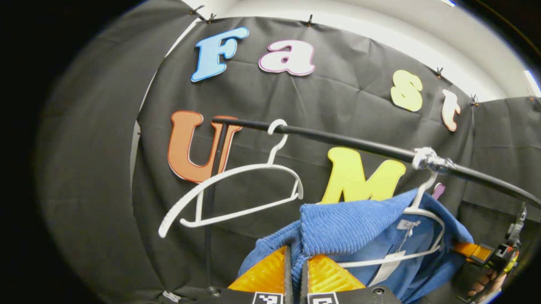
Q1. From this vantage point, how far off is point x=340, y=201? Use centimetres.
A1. 56.4 cm, roughly.

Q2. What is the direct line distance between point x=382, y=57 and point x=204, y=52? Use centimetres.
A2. Around 77.8 cm.

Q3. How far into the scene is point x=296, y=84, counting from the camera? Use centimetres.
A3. That's 59.5 cm.

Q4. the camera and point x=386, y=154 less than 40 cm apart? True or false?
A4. True.

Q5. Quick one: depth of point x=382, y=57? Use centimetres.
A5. About 55.9 cm from the camera.

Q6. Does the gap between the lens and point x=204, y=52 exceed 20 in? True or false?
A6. True.

